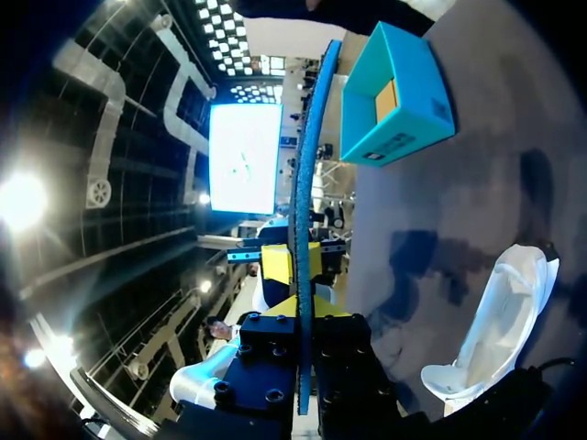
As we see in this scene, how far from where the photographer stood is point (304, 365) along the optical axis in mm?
78

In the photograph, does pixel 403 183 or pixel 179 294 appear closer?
pixel 403 183

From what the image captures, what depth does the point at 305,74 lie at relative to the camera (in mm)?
5182

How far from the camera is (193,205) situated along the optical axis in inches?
217.35

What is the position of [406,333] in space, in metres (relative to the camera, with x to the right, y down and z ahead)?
(0.248, 0.266, 0.377)

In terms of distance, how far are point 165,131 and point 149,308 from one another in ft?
16.110

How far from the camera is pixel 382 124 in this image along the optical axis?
311mm

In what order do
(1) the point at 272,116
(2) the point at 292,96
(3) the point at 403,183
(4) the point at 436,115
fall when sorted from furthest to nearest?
(2) the point at 292,96, (1) the point at 272,116, (3) the point at 403,183, (4) the point at 436,115

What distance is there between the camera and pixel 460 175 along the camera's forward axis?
26.4cm

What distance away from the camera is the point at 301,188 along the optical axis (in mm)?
81

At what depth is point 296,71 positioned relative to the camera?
507.1 cm

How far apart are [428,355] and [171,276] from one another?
20.677 ft

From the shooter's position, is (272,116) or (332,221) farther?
(332,221)

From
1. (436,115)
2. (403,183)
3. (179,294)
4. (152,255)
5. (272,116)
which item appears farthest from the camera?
(179,294)

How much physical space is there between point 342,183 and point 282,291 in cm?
381.1

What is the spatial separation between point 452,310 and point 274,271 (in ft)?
1.104

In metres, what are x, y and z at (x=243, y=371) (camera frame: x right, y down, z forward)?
(-0.024, 0.056, 0.055)

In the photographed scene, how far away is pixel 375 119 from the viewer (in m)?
0.605

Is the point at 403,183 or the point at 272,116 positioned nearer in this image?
the point at 403,183

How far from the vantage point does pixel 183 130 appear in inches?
174.55

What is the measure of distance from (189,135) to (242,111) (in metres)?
4.927

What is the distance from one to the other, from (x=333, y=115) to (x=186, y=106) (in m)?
4.410

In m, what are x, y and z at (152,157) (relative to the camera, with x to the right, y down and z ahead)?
(-3.993, -1.777, 3.612)
